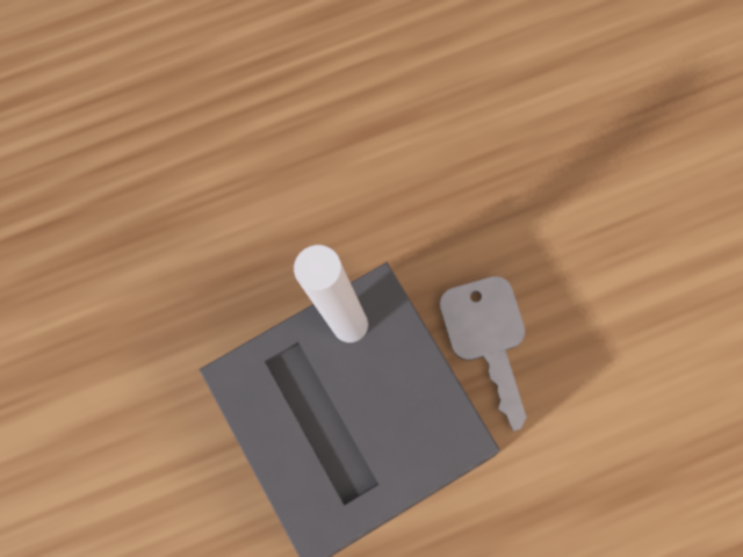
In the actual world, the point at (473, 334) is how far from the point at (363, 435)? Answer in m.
0.060 metres
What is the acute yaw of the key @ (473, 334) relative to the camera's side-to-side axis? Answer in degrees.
75°
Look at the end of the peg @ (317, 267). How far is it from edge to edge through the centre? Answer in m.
0.010 metres
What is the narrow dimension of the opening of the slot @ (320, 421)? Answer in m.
0.011 metres
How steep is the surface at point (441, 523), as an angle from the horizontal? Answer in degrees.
0°
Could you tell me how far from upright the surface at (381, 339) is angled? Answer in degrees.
90°
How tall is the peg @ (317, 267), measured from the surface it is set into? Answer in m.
0.066 metres
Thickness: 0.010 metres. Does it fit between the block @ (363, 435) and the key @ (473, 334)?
no
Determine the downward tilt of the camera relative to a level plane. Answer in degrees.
75°
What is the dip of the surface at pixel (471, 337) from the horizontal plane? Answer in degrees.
0°
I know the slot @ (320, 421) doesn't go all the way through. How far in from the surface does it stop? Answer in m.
0.004 metres
